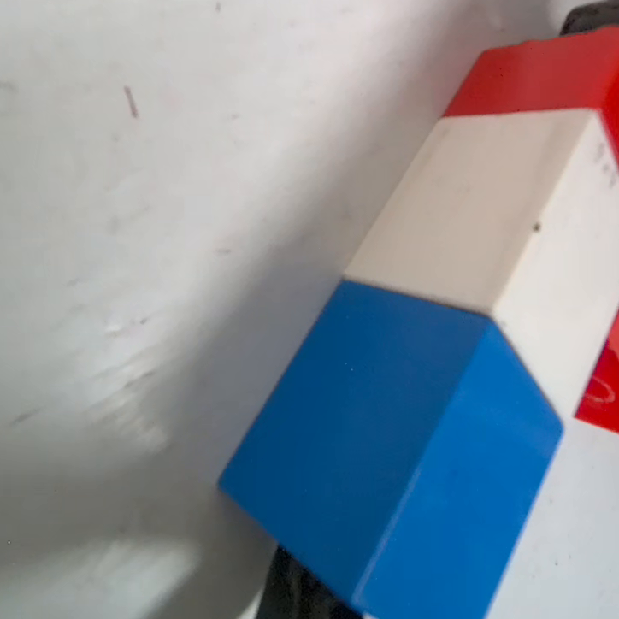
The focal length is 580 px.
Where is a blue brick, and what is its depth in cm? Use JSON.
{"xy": [386, 469], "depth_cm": 7.8}
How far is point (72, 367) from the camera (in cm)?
7.4
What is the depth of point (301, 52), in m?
0.089
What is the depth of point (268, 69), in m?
0.086
